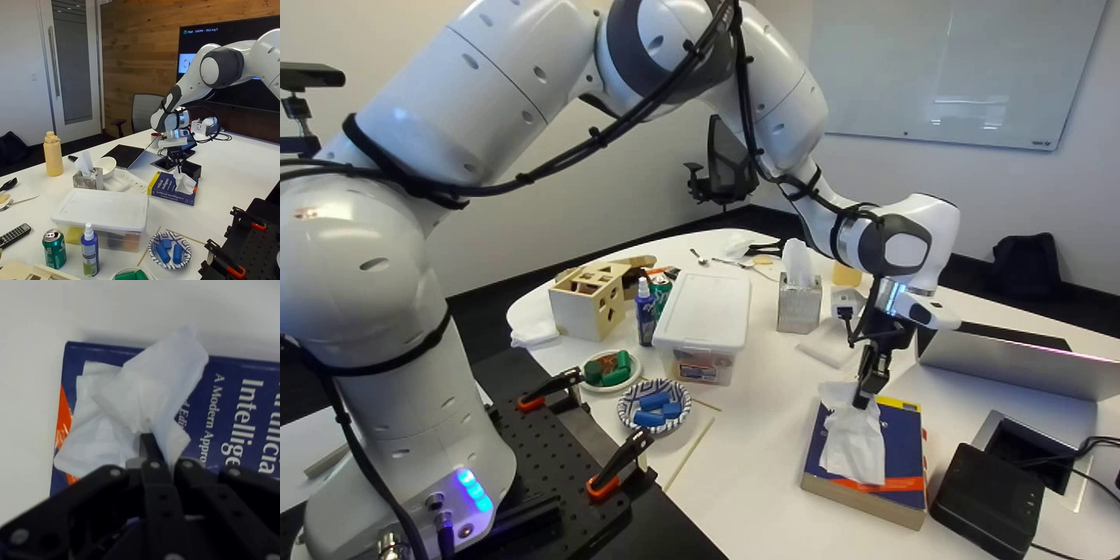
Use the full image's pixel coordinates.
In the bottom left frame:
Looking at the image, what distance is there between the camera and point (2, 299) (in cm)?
30.0

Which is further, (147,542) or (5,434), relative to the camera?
(5,434)

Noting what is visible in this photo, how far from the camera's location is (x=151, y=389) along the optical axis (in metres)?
0.17

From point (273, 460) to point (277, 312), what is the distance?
0.432 ft

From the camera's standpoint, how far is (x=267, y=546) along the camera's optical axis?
0.08 m

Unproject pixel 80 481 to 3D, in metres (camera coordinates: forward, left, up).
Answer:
(0.111, 0.024, -0.025)

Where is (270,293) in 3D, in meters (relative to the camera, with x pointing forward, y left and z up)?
(0.271, -0.113, 0.112)

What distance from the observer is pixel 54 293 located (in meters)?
0.29

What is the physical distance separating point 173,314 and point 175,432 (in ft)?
0.56

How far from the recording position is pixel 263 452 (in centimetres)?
24.6

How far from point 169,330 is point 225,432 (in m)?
0.11

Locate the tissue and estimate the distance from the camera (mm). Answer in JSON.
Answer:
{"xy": [115, 404], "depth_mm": 174}

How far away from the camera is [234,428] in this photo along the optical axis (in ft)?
0.81

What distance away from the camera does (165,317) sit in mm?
284

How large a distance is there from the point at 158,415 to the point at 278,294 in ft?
0.62

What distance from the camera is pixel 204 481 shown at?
0.12m

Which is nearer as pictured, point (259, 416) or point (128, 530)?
point (128, 530)
